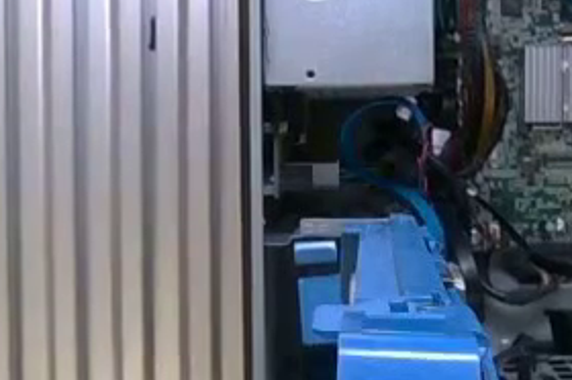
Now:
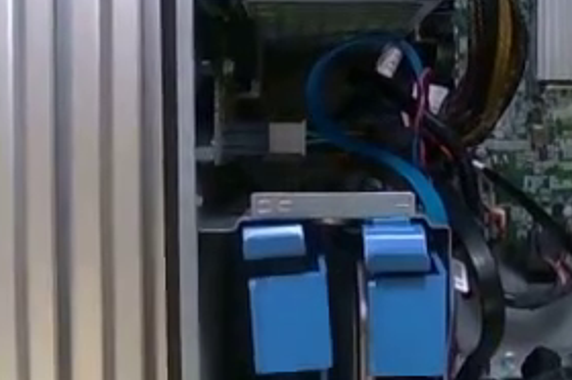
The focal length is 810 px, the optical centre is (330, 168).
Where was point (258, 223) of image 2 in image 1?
[304, 239]
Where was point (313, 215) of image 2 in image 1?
[343, 234]
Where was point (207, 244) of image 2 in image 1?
[269, 254]
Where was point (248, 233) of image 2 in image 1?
[297, 247]
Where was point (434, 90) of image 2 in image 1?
[438, 135]
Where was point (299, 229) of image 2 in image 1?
[333, 244]
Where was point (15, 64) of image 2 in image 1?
[112, 108]
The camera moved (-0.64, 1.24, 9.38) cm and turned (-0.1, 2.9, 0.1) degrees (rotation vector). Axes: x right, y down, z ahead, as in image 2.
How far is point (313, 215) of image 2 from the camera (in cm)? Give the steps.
In image 1: (343, 234)
Lens distortion: small
Without the rotation = (343, 234) rotated by (0.1, -2.9, -0.1) degrees = (302, 233)
Shift in y = 233 - 215 = 18 px
Pixels from centre = 233 - 168 = 65 px
Depth = (focal length * move down - pixels from centre * move ahead) / shift = (810 * 1.24 - 65 * 9.38) / 18 = (1004.4 - 609.7) / 18 = 394.7 / 18 = 21.9 cm
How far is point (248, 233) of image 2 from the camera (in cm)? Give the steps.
In image 1: (297, 247)
Lens distortion: small
Without the rotation = (297, 247) rotated by (0.1, -2.9, -0.1) degrees = (256, 246)
Shift in y = 246 - 233 = 13 px
Pixels from centre = 246 - 168 = 78 px
Depth = (focal length * move down - pixels from centre * move ahead) / shift = (810 * 1.24 - 78 * 9.38) / 13 = (1004.4 - 731.64) / 13 = 272.76 / 13 = 21.0 cm
